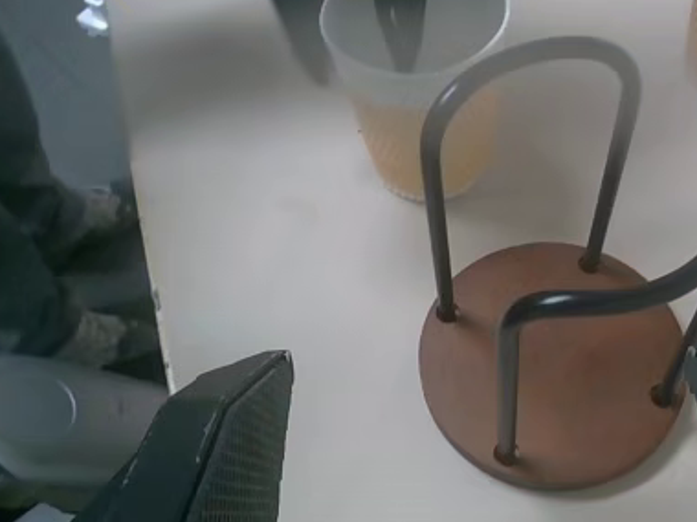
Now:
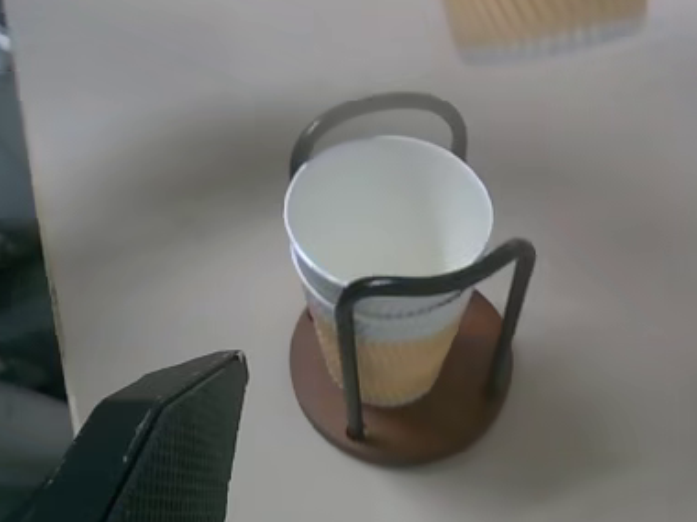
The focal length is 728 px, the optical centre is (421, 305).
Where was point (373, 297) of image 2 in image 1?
[548, 318]
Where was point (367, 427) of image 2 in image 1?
[519, 448]
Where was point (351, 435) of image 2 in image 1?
[499, 456]
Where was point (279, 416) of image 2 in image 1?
[414, 428]
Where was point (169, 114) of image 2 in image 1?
[280, 78]
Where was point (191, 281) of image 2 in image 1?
[311, 269]
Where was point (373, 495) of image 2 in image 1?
out of view
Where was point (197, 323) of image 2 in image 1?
[318, 318]
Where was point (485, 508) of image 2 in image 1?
out of view
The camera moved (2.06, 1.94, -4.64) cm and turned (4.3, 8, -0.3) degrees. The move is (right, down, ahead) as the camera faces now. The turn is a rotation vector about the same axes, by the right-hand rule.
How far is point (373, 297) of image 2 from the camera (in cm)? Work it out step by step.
In image 1: (548, 318)
Lens distortion: small
With the camera's turn undone = (548, 318) rotated by (-4.3, -8, 0.3) degrees = (445, 373)
Parallax in y = 373 - 297 = 76 px
Pixels from centre = 373 - 305 = 68 px
Depth = (focal length * move down - pixels from centre * move ahead) / parallax = (728 * 1.94 - 68 * (-4.64)) / 76 = (1412.32 - (-315.52)) / 76 = 1727.84 / 76 = 22.7 cm
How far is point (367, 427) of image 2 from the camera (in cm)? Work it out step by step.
In image 1: (519, 448)
Lens distortion: small
With the camera's turn undone = (519, 448) rotated by (-4.3, -8, 0.3) degrees = (417, 504)
Parallax in y = 504 - 427 = 77 px
Pixels from centre = 504 - 305 = 199 px
Depth = (focal length * move down - pixels from centre * move ahead) / parallax = (728 * 1.94 - 199 * (-4.64)) / 77 = (1412.32 - (-923.36)) / 77 = 2335.68 / 77 = 30.3 cm
